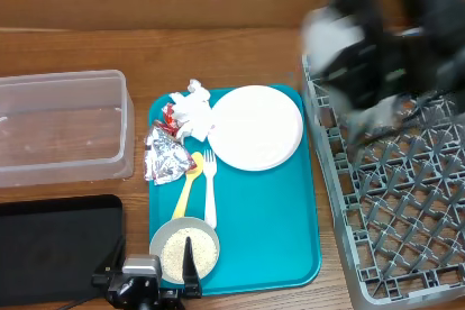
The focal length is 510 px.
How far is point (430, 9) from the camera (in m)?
0.48
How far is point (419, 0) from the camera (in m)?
0.48
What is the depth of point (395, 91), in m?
0.56
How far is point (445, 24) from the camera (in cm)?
46.6
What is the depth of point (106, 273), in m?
0.70
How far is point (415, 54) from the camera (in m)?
0.52
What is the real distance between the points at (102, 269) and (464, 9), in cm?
54.9
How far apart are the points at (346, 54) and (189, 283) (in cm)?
37.3
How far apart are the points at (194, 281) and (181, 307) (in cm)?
5.0
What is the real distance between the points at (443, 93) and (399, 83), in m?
0.10
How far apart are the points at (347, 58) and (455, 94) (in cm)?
14.4
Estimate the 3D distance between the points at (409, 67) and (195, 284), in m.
0.41
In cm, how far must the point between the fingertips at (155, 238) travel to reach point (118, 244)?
5.3
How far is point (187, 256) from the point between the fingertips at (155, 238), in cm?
6.7
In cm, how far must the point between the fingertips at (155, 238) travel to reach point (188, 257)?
6.9
